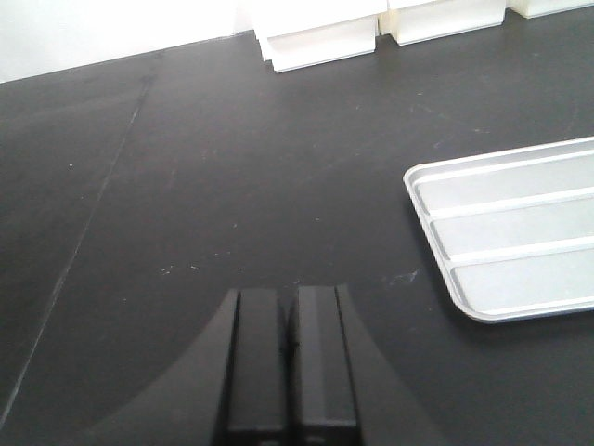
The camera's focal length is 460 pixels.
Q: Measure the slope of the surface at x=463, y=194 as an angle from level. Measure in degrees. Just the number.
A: 1
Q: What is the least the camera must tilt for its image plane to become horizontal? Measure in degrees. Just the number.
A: 50
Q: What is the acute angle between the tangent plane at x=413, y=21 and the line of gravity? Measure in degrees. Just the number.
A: 13
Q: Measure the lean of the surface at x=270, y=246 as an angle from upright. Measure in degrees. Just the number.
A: 90
